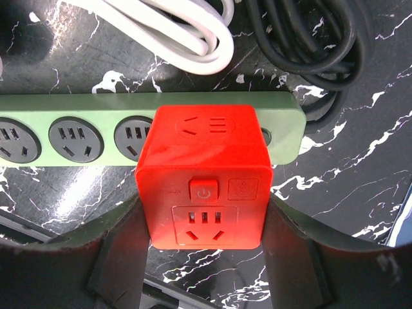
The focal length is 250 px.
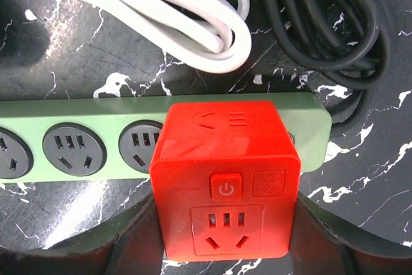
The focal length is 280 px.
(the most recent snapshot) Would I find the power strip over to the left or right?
left

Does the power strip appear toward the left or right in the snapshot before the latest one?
left

